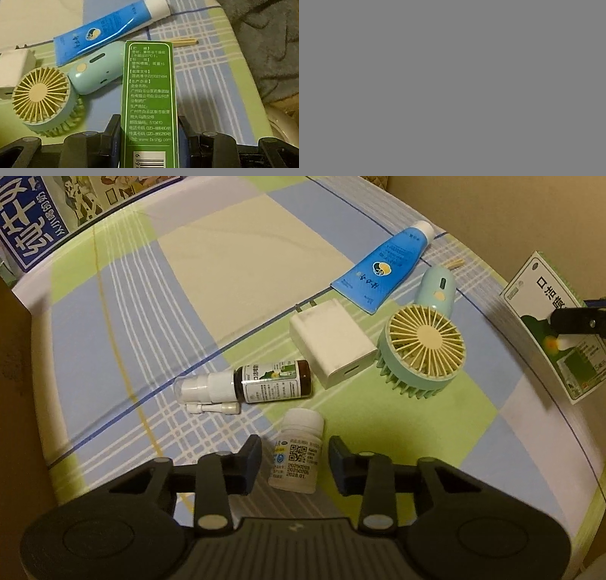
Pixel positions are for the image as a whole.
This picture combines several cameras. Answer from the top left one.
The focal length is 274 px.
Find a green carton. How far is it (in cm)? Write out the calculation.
Position in the image: (152, 118)
Opposite edges: (121, 119), (178, 119)
Span in pixels = 178 − 121 = 57 px
True span ≈ 2.7 cm
Distance = focal length × true span / span in pixels = 274 × 2.7 / 57 = 13.0 cm
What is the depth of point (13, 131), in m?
0.255
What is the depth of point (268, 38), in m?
0.594
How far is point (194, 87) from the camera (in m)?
0.258
